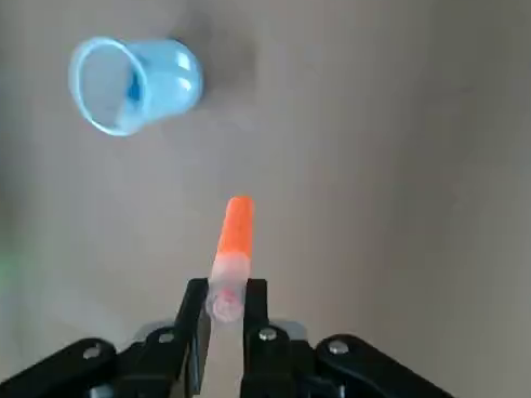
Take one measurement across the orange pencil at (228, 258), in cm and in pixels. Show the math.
Real span ≈ 1.5 cm
Endpoints: (215, 256), (250, 262)
Apparent span = √((250 − 215)² + (262 − 256)²) = 36 px
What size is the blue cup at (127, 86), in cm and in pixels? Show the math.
Real span ≈ 13.4 cm
Endpoints: (70, 85), (203, 89)
Apparent span = √((203 − 70)² + (89 − 85)²) = 133 px
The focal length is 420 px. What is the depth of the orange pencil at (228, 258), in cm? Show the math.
Depth = focal length × real span / apparent span = 420 × 1.5 / 36 = 17.5 cm
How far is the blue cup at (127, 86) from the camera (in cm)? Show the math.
Depth = focal length × real span / apparent span = 420 × 13.4 / 133 = 42.3 cm
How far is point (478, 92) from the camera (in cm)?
35.0
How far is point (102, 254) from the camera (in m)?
0.599
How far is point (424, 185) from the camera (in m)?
0.388
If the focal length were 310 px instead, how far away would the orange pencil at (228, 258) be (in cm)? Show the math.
Depth = focal length × real span / apparent span = 310 × 1.5 / 36 = 12.9 cm
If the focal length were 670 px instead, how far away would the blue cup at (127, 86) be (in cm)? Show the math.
Depth = focal length × real span / apparent span = 670 × 13.4 / 133 = 67.5 cm
